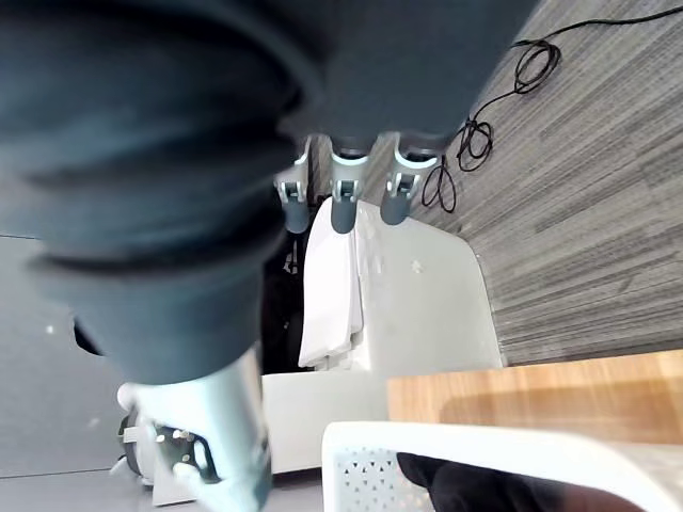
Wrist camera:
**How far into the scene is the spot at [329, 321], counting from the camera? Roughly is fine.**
Somewhere near 29 inches.

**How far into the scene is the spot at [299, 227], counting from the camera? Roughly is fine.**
Somewhere near 6 inches.

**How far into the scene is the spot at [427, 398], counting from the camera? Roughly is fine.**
Somewhere near 15 inches.

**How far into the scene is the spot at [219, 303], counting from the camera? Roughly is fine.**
Somewhere near 2 inches.

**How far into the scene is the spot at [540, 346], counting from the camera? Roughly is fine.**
Somewhere near 27 inches.

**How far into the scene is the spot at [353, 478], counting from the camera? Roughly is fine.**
Somewhere near 12 inches.

